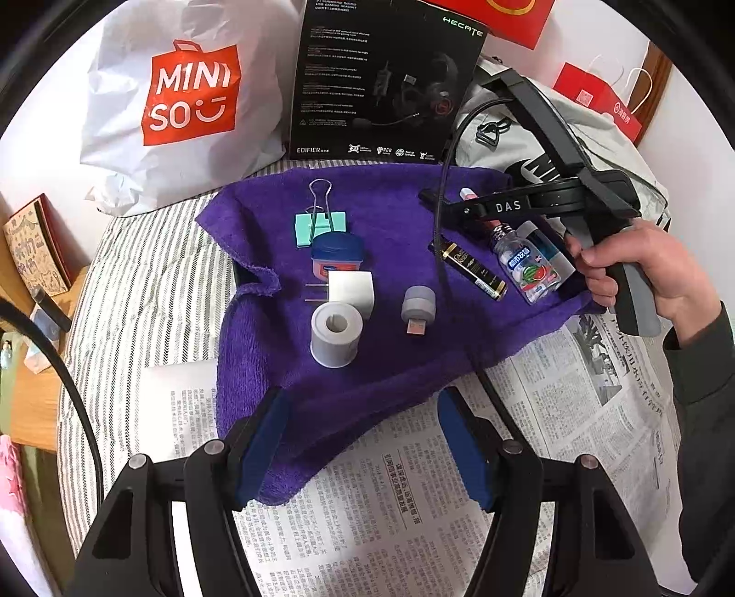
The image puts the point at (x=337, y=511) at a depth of 5in.
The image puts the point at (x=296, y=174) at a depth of 9in.
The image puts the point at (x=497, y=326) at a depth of 8in.
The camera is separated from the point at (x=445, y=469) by 6in.
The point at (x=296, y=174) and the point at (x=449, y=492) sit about 11in from each other.
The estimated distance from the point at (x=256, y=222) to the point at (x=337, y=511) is 9in.
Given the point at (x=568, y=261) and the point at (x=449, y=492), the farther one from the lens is the point at (x=568, y=261).
